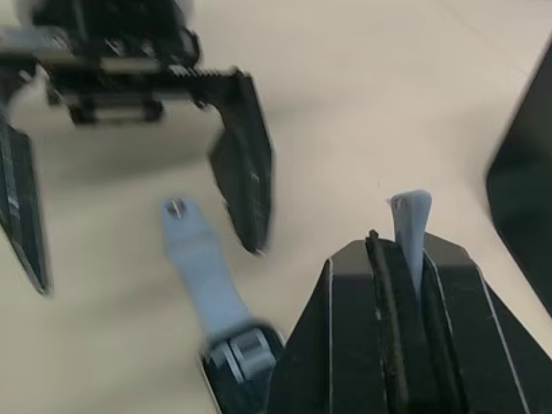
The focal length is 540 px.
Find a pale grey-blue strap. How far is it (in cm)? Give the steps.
Position in the image: (192, 244)
Edge pixels: (181, 274), (221, 255)
Span in pixels = sqrt((221 - 181)**2 + (274 - 255)**2) = 44 px
True span ~ 2.1 cm
Distance from the camera = focal length * true span / span in pixels = 540 * 2.1 / 44 = 25.8 cm
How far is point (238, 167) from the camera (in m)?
0.199
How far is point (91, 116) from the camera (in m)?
0.214
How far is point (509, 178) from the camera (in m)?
0.280
